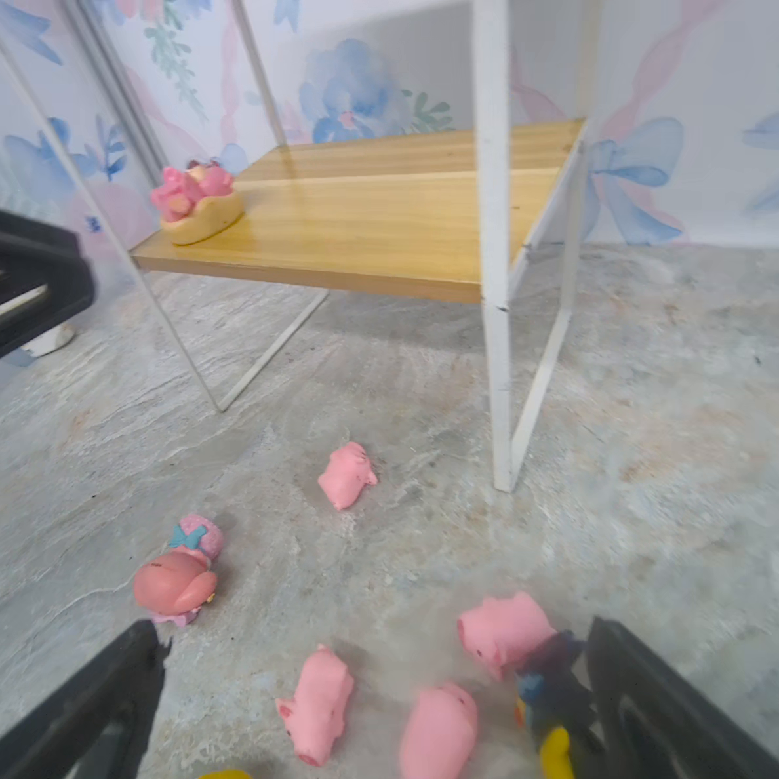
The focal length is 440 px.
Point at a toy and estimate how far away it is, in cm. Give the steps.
Location: (441, 730)
Edges: (405, 726), (472, 750)
Size in the image = sqrt((472 - 405)^2 + (750 - 726)^2) = 71 px
Actual size ≈ 3.1 cm
Depth = focal length * actual size / size in the image = 440 * 3.1 / 71 = 19.2 cm
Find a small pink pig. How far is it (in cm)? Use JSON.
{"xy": [311, 714], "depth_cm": 21.8}
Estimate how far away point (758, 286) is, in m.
0.394
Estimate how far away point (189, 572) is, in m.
0.286
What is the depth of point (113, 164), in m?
0.711
